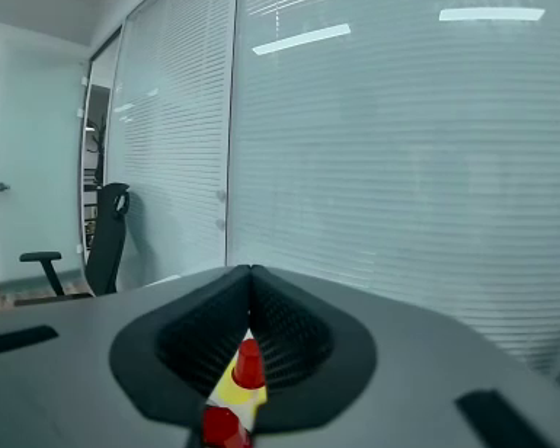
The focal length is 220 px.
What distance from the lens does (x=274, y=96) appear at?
550 mm

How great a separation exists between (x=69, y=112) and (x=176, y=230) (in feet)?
6.12

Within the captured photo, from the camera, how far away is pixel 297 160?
56.1 centimetres

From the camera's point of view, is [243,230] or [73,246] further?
[73,246]

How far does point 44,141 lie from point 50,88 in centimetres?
51.5

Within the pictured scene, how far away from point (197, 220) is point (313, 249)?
434 millimetres

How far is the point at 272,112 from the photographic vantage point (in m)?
0.56

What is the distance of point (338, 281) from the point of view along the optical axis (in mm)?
577

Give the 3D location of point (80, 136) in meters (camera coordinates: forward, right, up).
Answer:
(1.453, -1.875, 0.723)

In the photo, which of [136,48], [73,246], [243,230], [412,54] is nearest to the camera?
[412,54]

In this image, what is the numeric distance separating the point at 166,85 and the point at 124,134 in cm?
45.3

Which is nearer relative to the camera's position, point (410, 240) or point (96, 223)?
point (410, 240)

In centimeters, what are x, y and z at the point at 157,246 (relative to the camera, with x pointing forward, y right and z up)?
(93.6, -55.1, -12.5)

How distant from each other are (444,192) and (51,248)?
271.9 centimetres

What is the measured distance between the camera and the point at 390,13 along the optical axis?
1.162ft

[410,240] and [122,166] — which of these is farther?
[122,166]

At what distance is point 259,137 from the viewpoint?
23.52 inches

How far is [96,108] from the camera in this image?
4.692 ft

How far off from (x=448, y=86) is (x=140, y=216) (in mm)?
1257

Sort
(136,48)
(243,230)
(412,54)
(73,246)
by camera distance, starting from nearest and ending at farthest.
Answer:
(412,54), (243,230), (136,48), (73,246)

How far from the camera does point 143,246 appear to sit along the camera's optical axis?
1.01 metres

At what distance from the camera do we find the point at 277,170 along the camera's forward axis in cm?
59.5

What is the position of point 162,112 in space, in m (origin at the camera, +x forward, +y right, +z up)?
(0.790, -0.517, 0.471)
